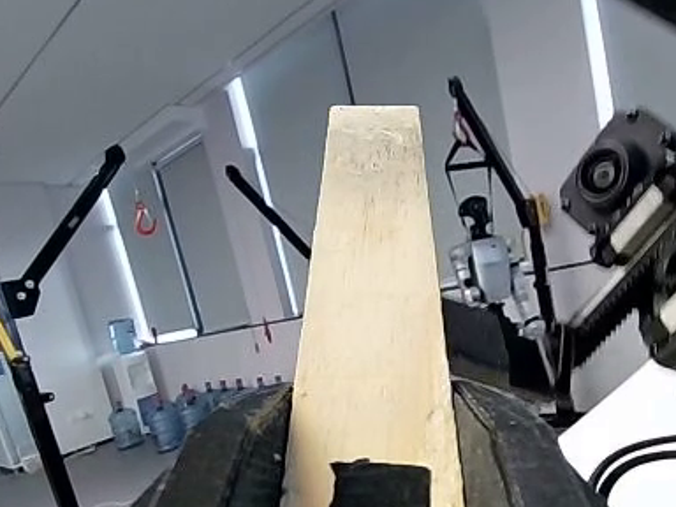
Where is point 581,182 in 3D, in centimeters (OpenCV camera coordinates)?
(8.5, -2.5, 18.8)

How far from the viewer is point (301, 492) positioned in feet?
0.259

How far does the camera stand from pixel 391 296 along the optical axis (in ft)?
0.373

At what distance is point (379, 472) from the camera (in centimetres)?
8.0

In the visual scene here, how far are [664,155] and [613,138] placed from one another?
0.025 meters

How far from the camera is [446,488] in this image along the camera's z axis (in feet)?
0.253

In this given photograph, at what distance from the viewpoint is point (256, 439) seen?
7.2cm

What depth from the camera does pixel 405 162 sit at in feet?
0.505

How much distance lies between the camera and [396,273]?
12.0 centimetres

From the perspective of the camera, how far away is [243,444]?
7.0 cm

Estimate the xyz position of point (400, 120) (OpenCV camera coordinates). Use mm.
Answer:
(20, -40, 173)

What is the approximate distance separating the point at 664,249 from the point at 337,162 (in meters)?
0.095

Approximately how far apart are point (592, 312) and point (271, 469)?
13.4 cm

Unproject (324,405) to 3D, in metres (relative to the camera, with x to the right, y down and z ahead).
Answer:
(-0.002, 0.027, 0.092)

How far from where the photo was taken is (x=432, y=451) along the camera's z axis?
0.083 m
